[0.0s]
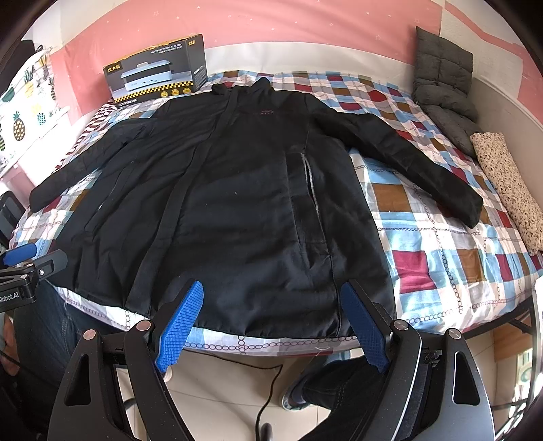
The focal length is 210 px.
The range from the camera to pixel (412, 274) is 23.4 cm.
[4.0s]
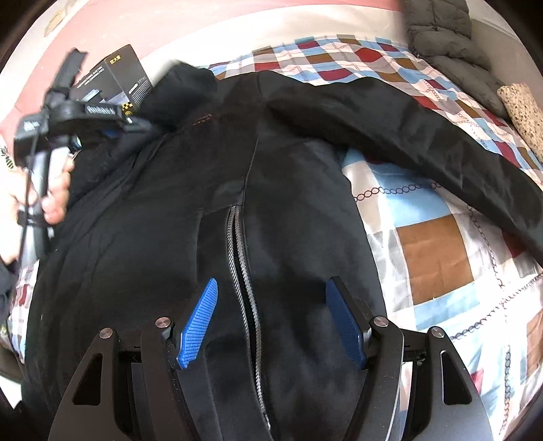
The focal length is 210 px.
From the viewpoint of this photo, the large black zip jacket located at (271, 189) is 16.5 cm away.
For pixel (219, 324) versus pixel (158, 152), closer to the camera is pixel (219, 324).
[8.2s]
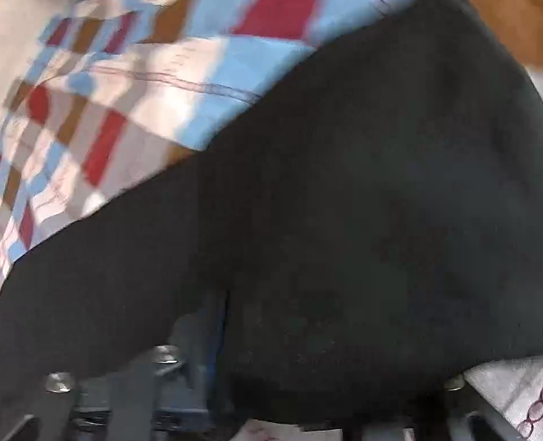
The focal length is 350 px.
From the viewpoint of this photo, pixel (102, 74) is 36.0 cm away.
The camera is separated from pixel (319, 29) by 18.9 cm.
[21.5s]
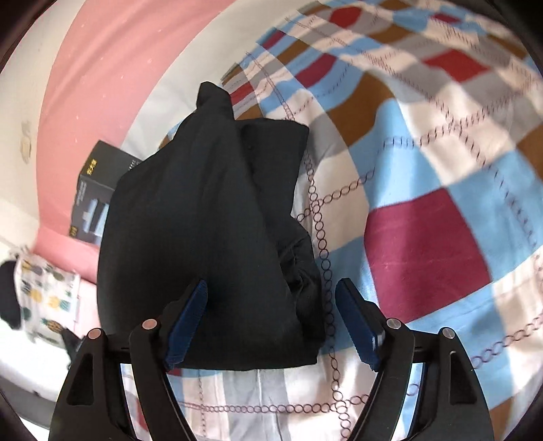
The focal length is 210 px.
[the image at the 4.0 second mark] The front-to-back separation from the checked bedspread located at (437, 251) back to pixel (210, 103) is 17.1 cm.
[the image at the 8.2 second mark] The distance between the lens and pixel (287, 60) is 19.8 cm.
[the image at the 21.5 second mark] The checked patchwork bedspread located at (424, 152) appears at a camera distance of 11.2 cm.
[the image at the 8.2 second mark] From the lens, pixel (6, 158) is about 51.3 cm away.
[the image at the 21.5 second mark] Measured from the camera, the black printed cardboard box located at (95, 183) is 43.4 cm away.
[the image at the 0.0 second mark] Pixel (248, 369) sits 51.2 cm from the camera.
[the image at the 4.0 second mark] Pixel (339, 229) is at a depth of 13.8 cm.
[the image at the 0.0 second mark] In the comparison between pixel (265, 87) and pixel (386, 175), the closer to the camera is pixel (386, 175).
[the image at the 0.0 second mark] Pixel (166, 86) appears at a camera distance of 61.7 cm.
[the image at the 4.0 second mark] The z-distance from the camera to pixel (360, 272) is 12.1 cm.
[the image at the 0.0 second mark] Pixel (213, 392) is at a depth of 45.6 cm.
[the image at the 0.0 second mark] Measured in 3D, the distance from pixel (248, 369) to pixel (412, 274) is 51.5 cm.
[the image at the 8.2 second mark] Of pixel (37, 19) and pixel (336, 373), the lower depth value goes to pixel (336, 373).
